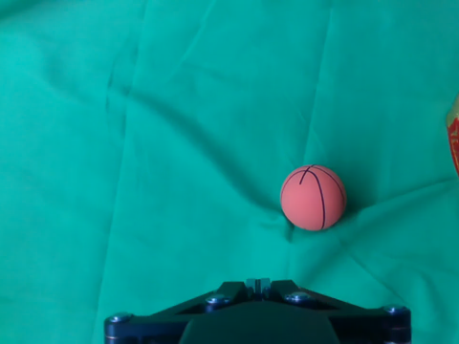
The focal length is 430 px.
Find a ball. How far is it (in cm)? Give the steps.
Pixel: (313, 194)
Endpoints: (281, 203), (345, 192)
Span in the image = sqrt((345 - 281)^2 + (203 - 192)^2) = 65 px
Real span ≈ 5.8 cm
Depth = focal length * real span / span in the image = 430 * 5.8 / 65 = 38.4 cm
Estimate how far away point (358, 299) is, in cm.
42.5
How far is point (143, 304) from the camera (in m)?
0.42
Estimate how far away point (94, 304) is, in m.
0.42
